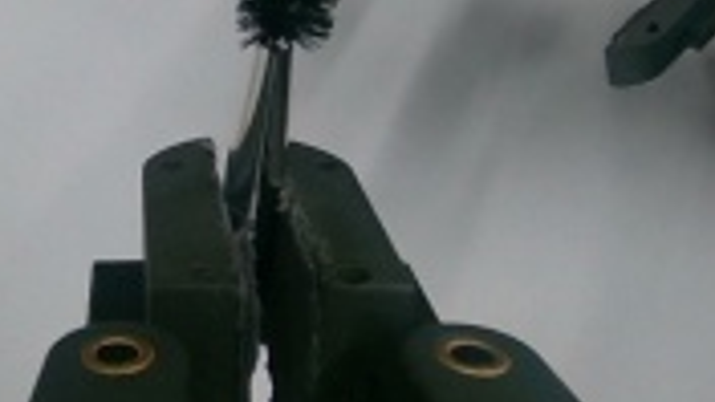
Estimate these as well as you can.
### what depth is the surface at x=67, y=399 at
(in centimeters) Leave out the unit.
6.5

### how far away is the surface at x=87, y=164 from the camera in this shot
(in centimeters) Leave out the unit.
28.8

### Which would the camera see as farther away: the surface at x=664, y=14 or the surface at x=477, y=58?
surface at x=477, y=58

